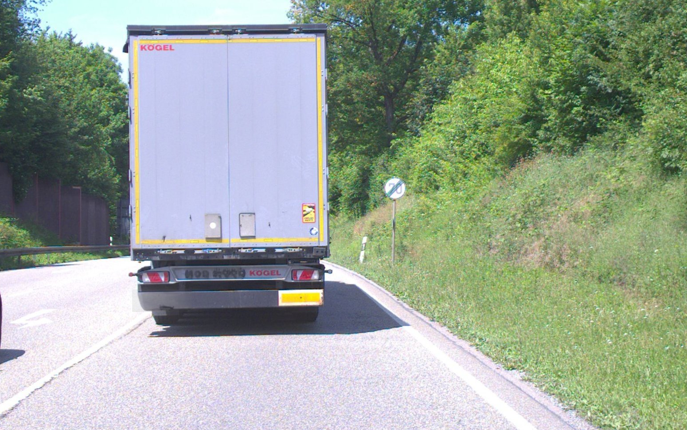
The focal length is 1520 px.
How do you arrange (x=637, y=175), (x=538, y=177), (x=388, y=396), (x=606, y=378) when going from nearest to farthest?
(x=388, y=396) → (x=606, y=378) → (x=637, y=175) → (x=538, y=177)

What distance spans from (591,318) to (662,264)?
1793 mm

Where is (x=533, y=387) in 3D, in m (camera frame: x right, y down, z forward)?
(1.63, 1.47, 13.03)

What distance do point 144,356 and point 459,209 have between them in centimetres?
2947

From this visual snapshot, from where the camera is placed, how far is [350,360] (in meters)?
15.7

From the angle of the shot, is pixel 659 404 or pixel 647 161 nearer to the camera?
pixel 659 404

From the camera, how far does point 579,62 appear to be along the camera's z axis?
33.2m

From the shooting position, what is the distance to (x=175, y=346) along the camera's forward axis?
698 inches

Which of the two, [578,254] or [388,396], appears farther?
[578,254]

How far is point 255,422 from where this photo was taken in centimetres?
1091

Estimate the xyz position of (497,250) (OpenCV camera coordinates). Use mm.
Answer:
(3344, 766, 33200)

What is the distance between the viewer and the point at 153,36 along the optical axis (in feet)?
61.6

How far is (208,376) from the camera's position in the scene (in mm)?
14241

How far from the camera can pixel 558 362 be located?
14.8m

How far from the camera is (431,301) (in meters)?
25.8

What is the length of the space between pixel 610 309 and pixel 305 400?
9.53 m

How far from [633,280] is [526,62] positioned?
82.3ft

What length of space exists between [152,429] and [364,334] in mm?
8793

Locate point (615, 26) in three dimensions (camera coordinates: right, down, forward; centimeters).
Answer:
(554, -380, 3109)

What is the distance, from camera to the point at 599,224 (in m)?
25.6

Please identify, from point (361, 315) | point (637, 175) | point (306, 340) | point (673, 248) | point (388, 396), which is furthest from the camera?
point (637, 175)

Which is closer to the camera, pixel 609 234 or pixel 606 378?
pixel 606 378

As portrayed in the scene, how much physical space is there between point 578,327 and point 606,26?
1295 cm
